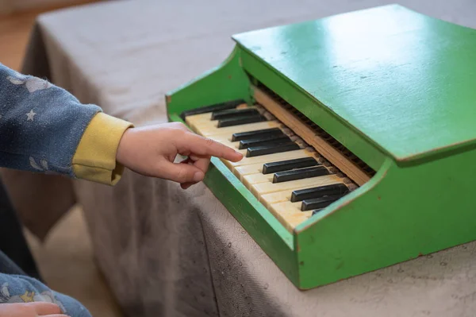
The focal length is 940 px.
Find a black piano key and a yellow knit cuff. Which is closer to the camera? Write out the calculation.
Black piano key: at (212, 108), depth ~ 96.4 cm
Yellow knit cuff: at (100, 150), depth ~ 84.4 cm
Compare the depths: 84.4 < 96.4
Answer: yellow knit cuff
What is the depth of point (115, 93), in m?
1.097
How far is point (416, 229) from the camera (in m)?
0.741
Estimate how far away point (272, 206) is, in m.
0.773
